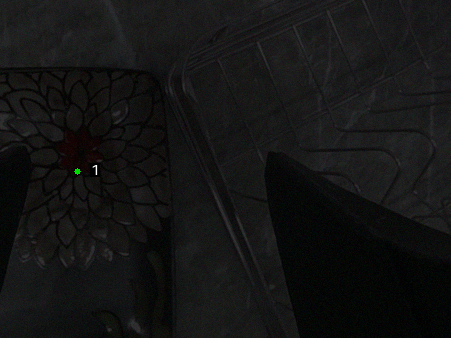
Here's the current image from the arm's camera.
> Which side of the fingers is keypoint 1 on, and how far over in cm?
Lining my fingers up with keypoint 1 takes a sideways move of 4.8 cm left.
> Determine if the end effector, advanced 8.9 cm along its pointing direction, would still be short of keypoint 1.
No
